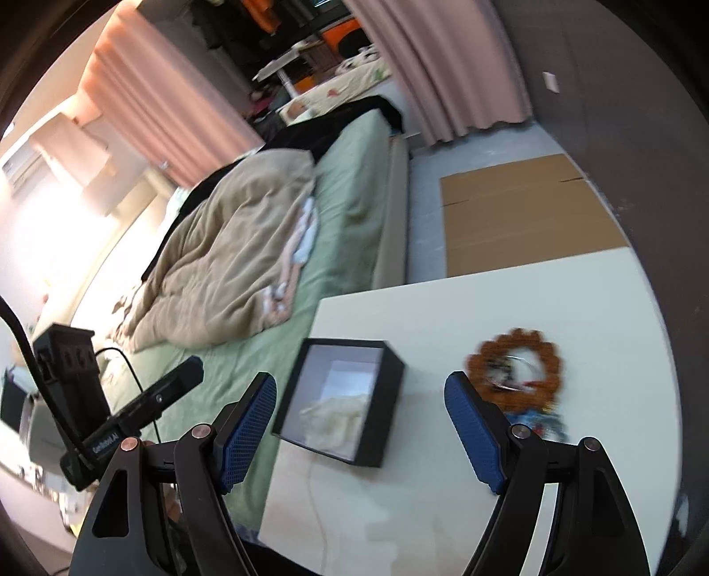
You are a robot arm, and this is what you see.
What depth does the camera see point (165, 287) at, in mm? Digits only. 772
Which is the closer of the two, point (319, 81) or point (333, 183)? point (333, 183)
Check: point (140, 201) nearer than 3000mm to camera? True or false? True
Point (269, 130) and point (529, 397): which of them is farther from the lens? point (269, 130)
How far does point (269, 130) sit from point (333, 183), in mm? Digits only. 1288
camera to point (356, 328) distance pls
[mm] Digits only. 349
